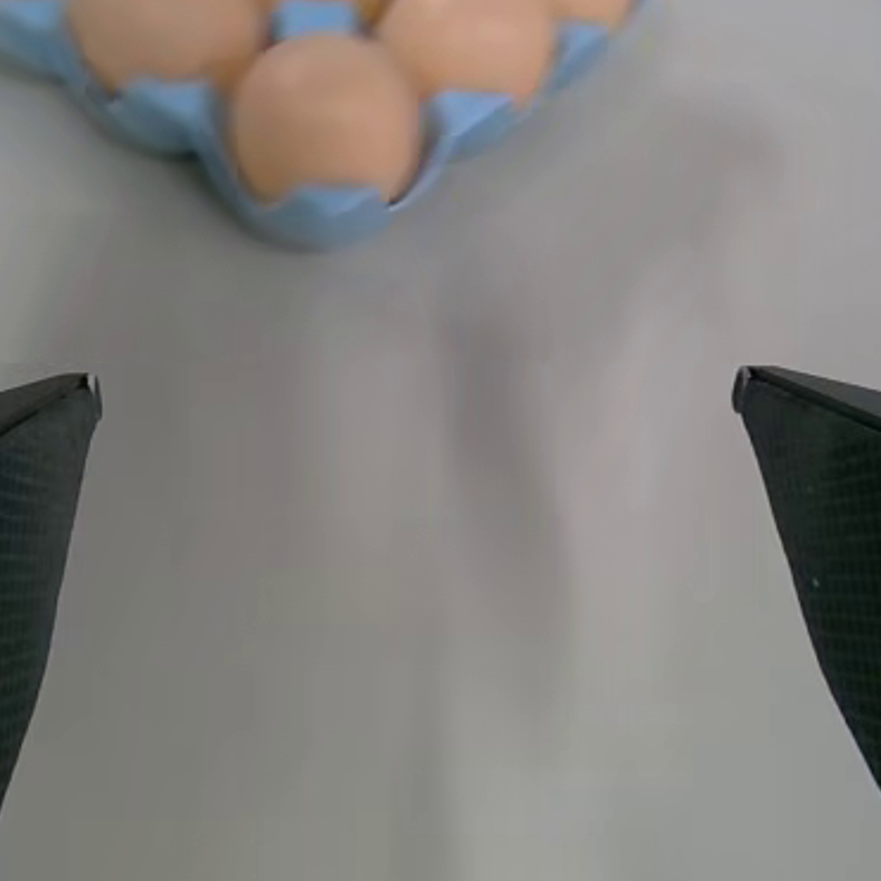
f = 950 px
To fit around the egg at (x=324, y=110), the fingers should spread 4.1 centimeters.
The distance from the camera to the egg at (x=324, y=110) is 19.8 centimeters.
